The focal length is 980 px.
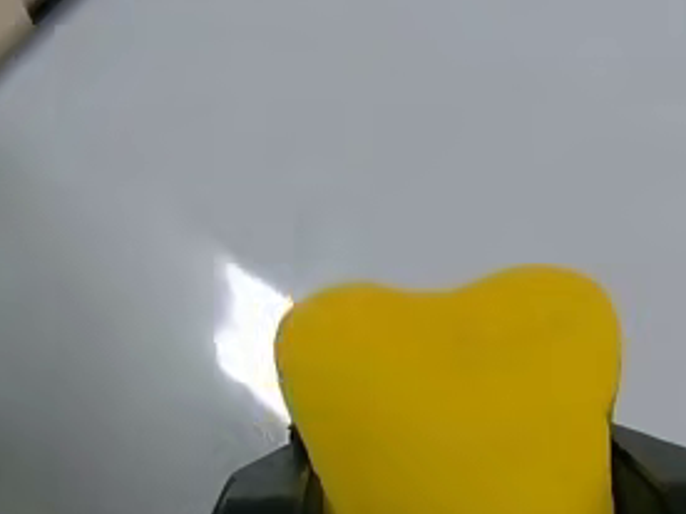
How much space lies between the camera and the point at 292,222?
0.184 m

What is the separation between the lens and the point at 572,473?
84mm

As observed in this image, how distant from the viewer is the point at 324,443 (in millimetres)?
87

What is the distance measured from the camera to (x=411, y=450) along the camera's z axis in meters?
0.086

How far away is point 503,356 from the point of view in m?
0.092

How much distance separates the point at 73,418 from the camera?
17.0 cm

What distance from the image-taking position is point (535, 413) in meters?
0.088

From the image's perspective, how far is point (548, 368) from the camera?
91 millimetres

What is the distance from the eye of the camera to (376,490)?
8.3cm
